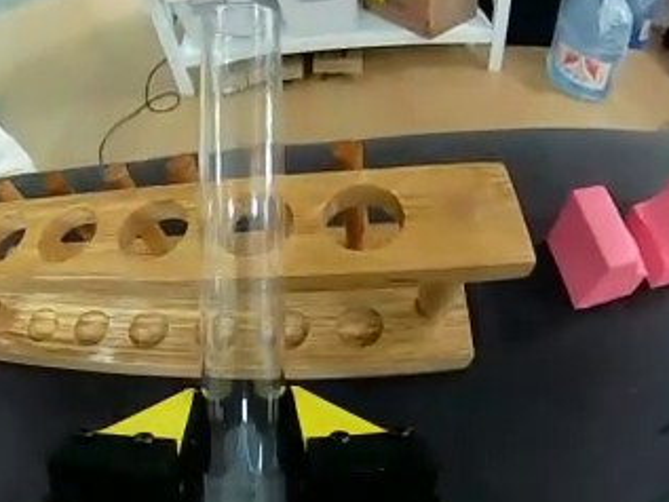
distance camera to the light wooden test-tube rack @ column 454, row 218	5 inches
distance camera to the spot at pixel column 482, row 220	5 inches
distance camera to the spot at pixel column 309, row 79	58 inches
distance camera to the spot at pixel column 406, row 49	61 inches
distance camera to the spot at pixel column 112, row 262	5 inches
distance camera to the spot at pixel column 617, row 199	9 inches
